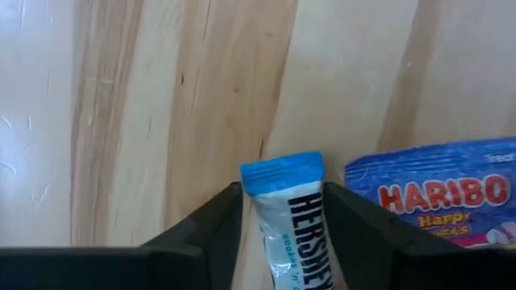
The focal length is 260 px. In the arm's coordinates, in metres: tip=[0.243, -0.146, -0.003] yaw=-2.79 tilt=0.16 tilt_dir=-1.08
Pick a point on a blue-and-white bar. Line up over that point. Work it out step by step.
Blue-and-white bar: pixel (287, 210)
Spot straight below the gripper: (284, 193)
Gap right in the picture: about 0.000 m
Gap up in the picture: about -0.002 m
Picture right, in the arm's axes = (cos(yaw), sin(yaw)) = (cos(-2.79), sin(-2.79)) = (-0.939, -0.344)
Picture up, in the arm's axes = (-sin(yaw), cos(yaw)) = (0.344, -0.939)
Move = gap right * picture right + gap up * picture up = 0.000 * (-0.939, -0.344) + (-0.002) * (0.344, -0.939) = (-0.001, 0.002) m
New position = tip + move = (0.243, -0.146) + (-0.001, 0.002) = (0.242, -0.144) m
Length of the move = sqrt((-0.001)^2 + 0.002^2) = 0.002 m
Lined up before moving (within 0.02 m)? 0.002 < 0.02, so yes
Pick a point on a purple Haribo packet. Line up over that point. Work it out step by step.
Purple Haribo packet: pixel (436, 193)
Spot straight below the gripper: (284, 193)
Gap right in the picture: about 0.061 m
Gap up in the picture: about 0.001 m
Picture right, in the arm's axes = (cos(yaw), sin(yaw)) = (cos(-2.79), sin(-2.79)) = (-0.939, -0.344)
Picture up, in the arm's axes = (-sin(yaw), cos(yaw)) = (0.344, -0.939)
Move = gap right * picture right + gap up * picture up = 0.061 * (-0.939, -0.344) + 0.001 * (0.344, -0.939) = (-0.057, -0.022) m
New position = tip + move = (0.243, -0.146) + (-0.057, -0.022) = (0.186, -0.168) m
Length of the move = sqrt((-0.057)^2 + (-0.022)^2) = 0.061 m
Lined up before moving (within 0.02 m)? 0.061 >= 0.02, so no
